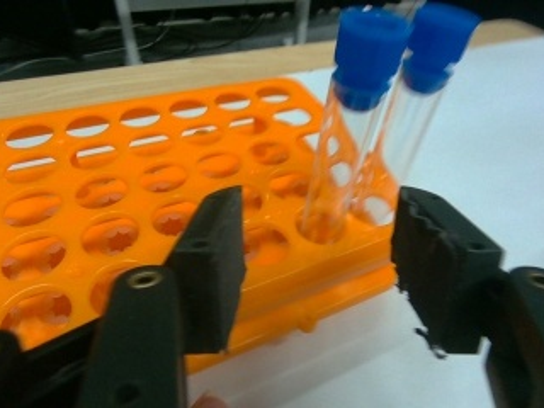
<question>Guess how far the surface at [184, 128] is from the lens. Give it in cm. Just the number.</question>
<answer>16.8</answer>
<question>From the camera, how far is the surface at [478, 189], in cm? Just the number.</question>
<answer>22.4</answer>
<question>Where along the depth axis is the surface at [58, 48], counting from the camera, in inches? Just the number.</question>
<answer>53.5</answer>
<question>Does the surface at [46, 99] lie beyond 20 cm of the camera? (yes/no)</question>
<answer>Yes.</answer>
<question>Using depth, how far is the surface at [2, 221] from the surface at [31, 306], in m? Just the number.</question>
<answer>0.037</answer>
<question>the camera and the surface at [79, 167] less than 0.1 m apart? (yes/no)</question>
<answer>No.</answer>
